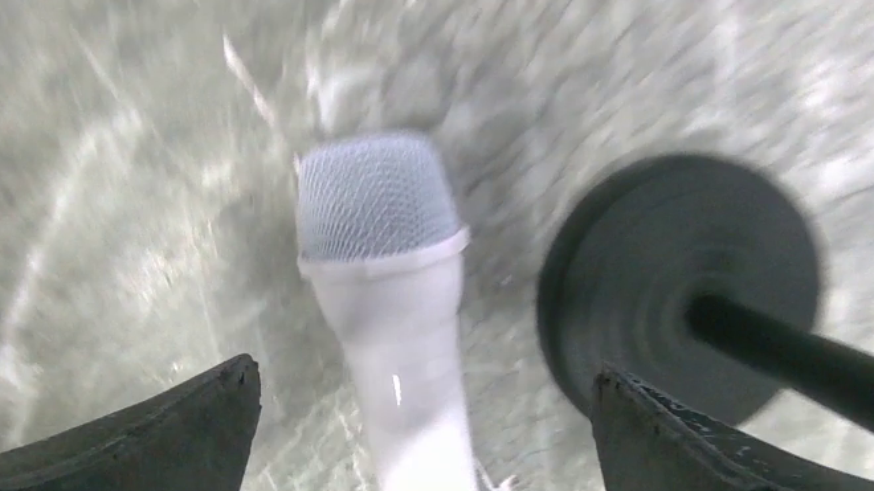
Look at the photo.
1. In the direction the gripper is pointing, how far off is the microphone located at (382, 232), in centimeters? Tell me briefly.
The microphone located at (382, 232) is 2.7 centimetres ahead.
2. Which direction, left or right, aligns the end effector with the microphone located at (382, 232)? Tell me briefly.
Left, no doubt.
